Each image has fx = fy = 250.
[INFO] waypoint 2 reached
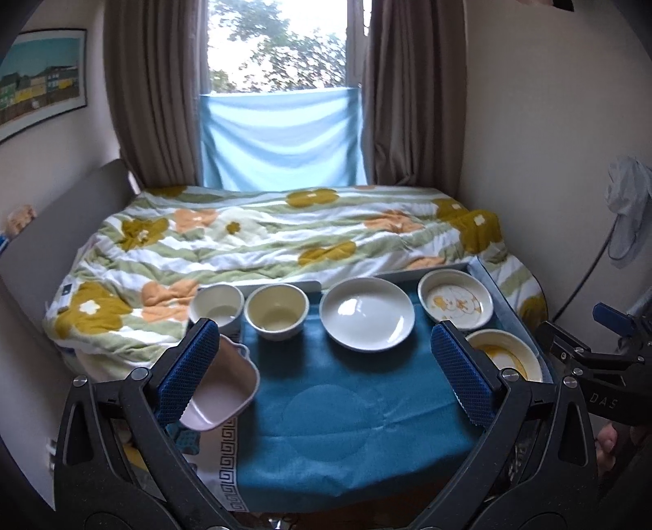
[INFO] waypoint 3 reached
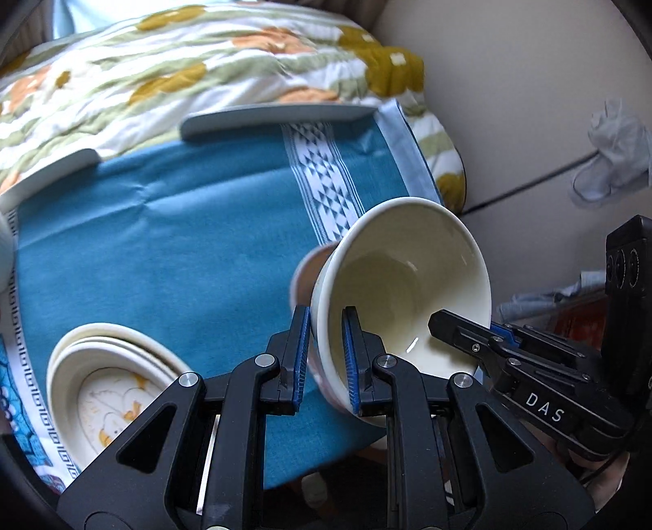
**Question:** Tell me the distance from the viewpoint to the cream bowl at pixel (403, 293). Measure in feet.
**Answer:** 0.6

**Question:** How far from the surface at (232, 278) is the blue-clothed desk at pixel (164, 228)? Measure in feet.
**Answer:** 0.3

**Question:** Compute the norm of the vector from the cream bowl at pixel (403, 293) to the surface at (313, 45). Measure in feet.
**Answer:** 2.9

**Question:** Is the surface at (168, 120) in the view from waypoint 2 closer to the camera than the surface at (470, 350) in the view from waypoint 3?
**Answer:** No

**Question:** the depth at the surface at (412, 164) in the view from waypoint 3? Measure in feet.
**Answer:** 1.0

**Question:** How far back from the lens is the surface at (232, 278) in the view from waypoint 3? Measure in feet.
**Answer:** 0.7

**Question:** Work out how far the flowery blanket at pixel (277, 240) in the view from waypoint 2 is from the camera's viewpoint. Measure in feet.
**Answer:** 3.3

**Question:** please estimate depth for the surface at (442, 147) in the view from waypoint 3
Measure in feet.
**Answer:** 2.2

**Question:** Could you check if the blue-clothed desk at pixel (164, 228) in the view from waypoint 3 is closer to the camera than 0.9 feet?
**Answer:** Yes

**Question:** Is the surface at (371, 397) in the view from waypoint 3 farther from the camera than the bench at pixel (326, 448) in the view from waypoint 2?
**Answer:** No

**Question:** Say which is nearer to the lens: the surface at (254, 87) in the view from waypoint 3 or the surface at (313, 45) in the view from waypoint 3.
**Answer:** surface at (254, 87) in the view from waypoint 3

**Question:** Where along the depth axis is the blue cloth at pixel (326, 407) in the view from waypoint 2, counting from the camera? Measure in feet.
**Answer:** 1.1

